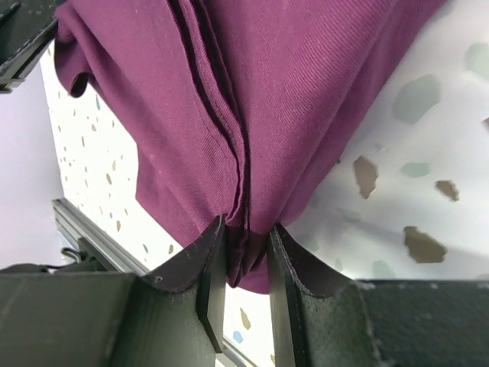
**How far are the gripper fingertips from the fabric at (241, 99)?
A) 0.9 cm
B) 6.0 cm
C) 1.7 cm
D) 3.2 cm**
B) 6.0 cm

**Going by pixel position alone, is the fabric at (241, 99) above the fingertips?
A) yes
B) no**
A) yes

